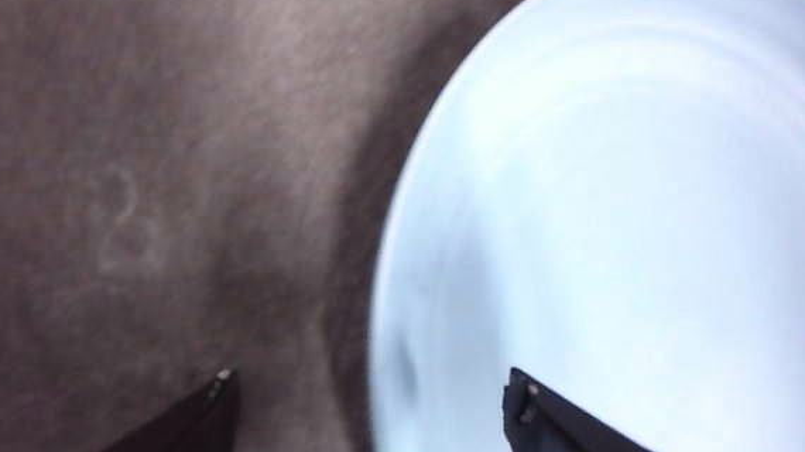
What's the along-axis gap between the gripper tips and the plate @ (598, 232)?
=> 49 millimetres
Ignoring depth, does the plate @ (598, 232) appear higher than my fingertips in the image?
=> yes
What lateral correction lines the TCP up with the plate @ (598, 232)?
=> right by 60 millimetres
